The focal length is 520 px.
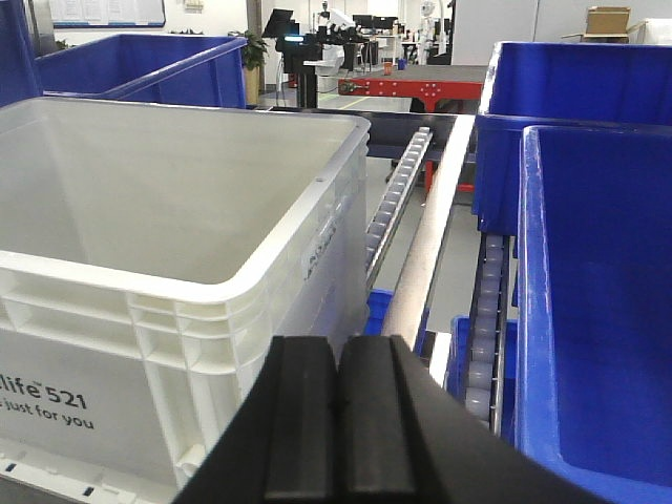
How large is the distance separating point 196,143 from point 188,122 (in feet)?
0.075

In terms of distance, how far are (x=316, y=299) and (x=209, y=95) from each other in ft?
2.591

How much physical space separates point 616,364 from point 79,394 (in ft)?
1.536

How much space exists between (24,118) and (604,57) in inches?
35.72

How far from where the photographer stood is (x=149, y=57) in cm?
117.3

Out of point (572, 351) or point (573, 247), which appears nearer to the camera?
point (572, 351)

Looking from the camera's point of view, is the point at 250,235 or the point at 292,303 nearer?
the point at 292,303

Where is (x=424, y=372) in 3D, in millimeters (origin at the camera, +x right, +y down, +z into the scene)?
(18, 26, 101)

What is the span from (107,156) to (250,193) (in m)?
0.169

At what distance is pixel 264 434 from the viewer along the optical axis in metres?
0.085

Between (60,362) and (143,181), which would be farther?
(143,181)

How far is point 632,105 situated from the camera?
93.0cm

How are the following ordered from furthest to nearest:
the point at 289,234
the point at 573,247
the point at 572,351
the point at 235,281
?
the point at 573,247 > the point at 572,351 > the point at 289,234 > the point at 235,281

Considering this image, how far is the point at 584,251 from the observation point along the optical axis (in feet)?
2.138

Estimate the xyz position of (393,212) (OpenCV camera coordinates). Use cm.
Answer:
(9.1, -3.9, 80.7)

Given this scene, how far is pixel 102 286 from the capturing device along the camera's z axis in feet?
0.877

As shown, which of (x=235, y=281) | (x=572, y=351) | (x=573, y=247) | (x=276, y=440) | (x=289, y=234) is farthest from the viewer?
(x=573, y=247)

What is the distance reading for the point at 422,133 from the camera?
108.0cm

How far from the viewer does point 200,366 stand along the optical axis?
28.4 centimetres

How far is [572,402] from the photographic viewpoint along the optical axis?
463 mm

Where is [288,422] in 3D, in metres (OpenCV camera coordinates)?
(-0.008, 0.031, 0.088)

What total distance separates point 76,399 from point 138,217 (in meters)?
0.297

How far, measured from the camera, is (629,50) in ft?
2.958
